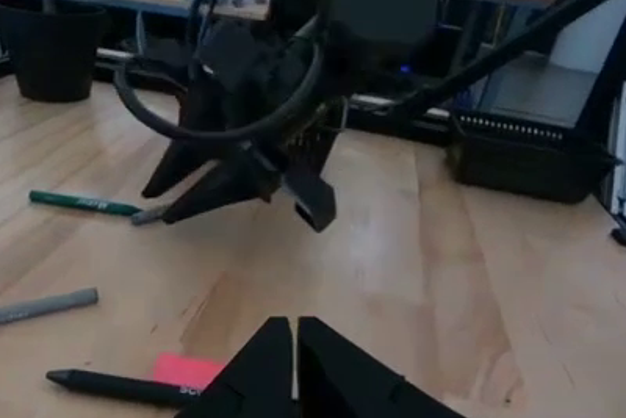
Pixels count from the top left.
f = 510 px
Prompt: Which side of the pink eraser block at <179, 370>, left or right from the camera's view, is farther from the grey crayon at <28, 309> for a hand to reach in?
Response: Right.

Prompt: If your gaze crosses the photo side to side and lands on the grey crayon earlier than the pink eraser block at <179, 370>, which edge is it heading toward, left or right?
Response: Right.

